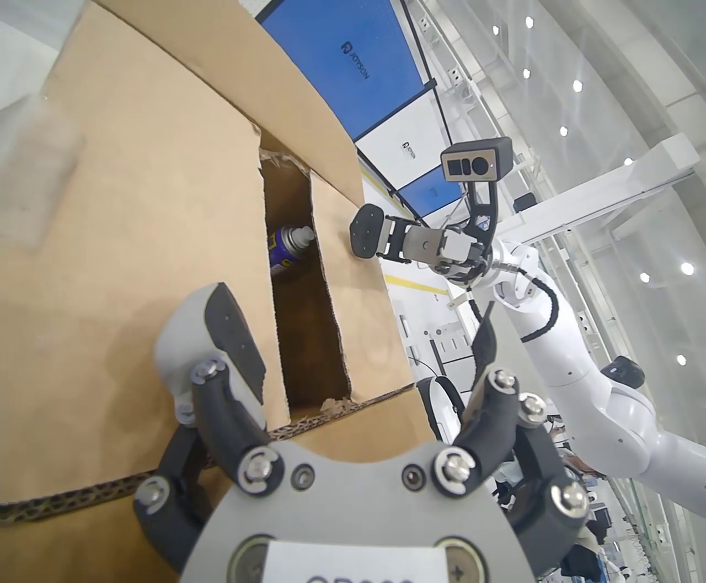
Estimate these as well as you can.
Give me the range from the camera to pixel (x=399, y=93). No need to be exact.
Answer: Roughly 257 centimetres
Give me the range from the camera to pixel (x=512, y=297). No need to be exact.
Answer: Roughly 36 centimetres
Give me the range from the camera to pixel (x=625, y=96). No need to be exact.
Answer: Roughly 535 centimetres
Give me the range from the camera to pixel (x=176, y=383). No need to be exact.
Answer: Roughly 8 centimetres
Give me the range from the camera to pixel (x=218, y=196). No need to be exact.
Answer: Roughly 16 centimetres
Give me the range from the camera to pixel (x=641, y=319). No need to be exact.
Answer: Roughly 623 centimetres
